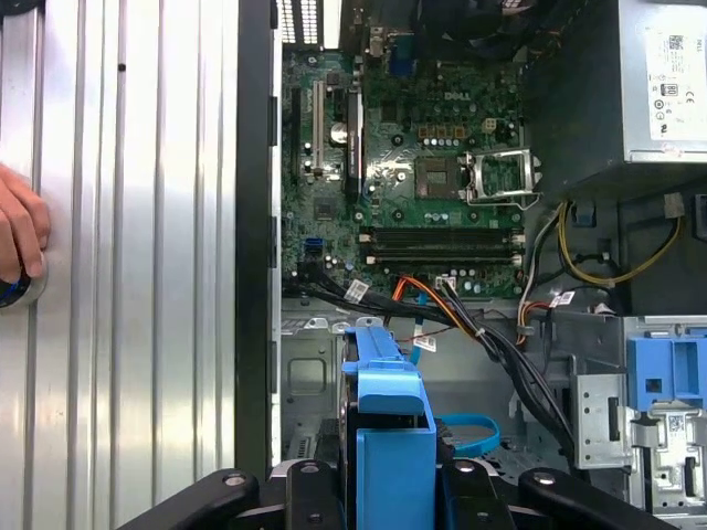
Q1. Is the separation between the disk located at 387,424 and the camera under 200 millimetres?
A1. yes

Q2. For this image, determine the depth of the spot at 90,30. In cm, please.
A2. 44.0

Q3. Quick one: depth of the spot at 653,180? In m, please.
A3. 0.345

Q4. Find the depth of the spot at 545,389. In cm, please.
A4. 33.7

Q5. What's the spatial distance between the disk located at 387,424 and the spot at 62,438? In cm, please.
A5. 42.6

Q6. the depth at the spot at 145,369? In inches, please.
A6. 16.7

